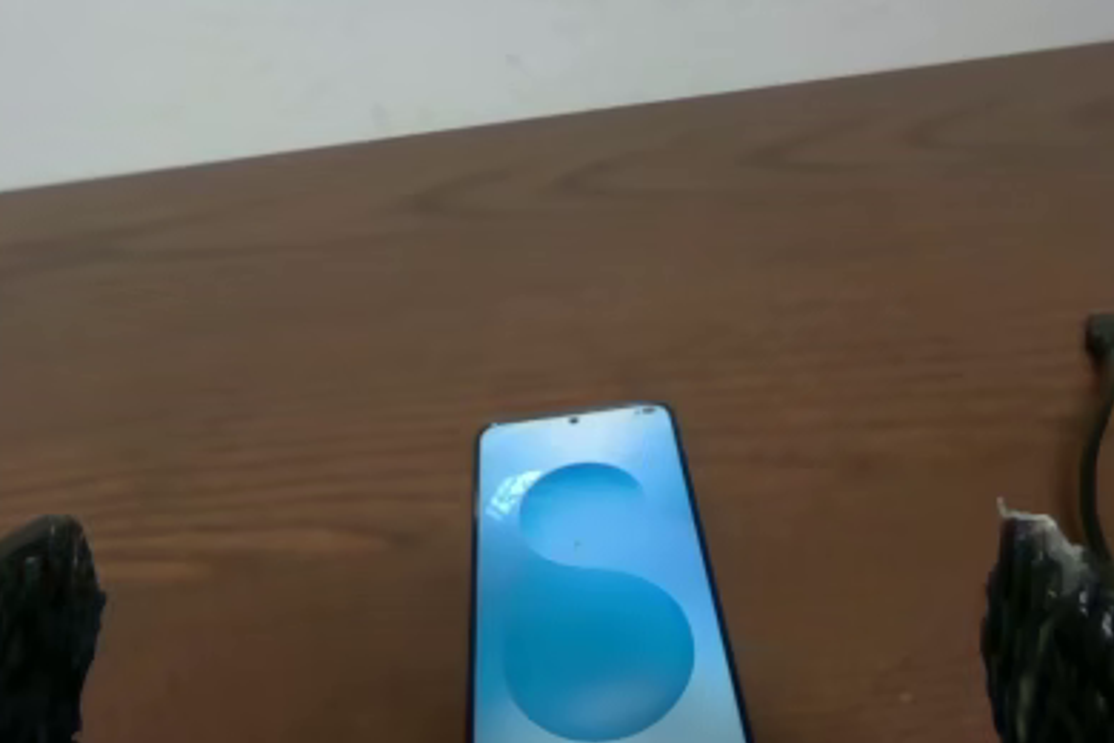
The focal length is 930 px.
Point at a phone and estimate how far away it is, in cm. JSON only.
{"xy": [604, 690], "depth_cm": 25.5}
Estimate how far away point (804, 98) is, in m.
0.600
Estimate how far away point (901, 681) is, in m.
0.257
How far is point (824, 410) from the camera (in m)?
0.353
